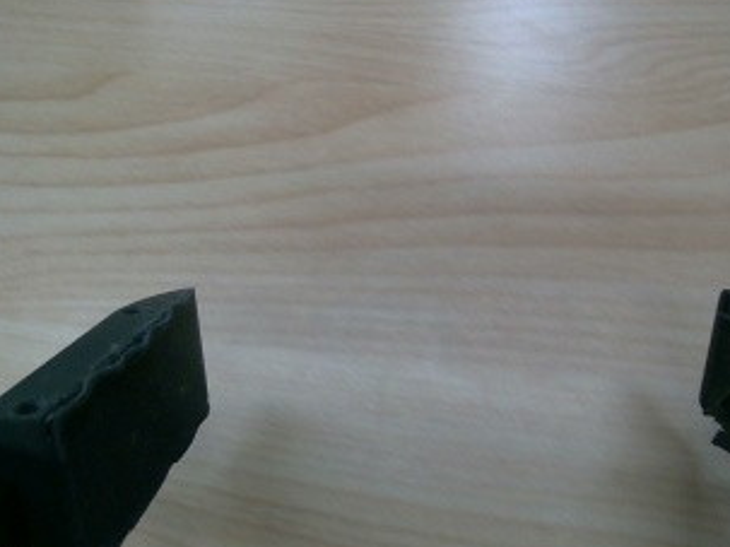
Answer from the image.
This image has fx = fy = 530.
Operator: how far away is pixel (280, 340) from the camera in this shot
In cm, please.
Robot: About 11.9 cm.
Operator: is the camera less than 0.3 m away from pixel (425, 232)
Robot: Yep
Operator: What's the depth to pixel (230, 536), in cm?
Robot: Pixel (230, 536) sits about 10.0 cm away.
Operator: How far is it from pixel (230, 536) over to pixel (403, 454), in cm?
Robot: Straight line: 3.6 cm.
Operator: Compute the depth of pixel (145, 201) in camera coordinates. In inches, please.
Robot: Depth: 5.7 in.
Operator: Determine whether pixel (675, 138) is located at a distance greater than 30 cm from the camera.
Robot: Nope
